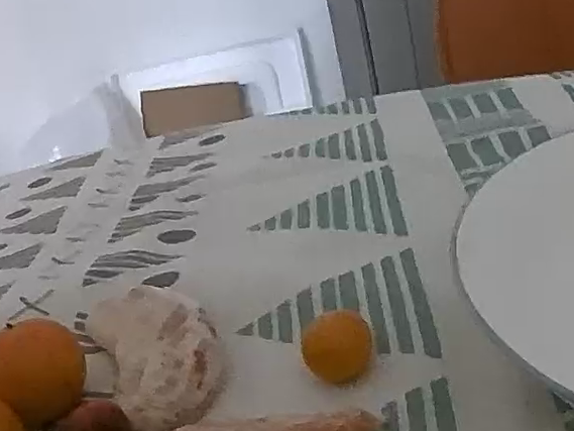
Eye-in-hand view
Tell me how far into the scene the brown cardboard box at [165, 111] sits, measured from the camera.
Approximately 171.1 cm.
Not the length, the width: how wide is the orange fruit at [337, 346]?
Approximately 2.4 cm.
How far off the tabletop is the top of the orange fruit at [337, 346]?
Approximately 1.7 cm.
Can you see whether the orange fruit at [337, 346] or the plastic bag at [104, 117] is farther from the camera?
The plastic bag.
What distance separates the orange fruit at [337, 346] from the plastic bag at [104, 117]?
Approximately 151.3 cm.
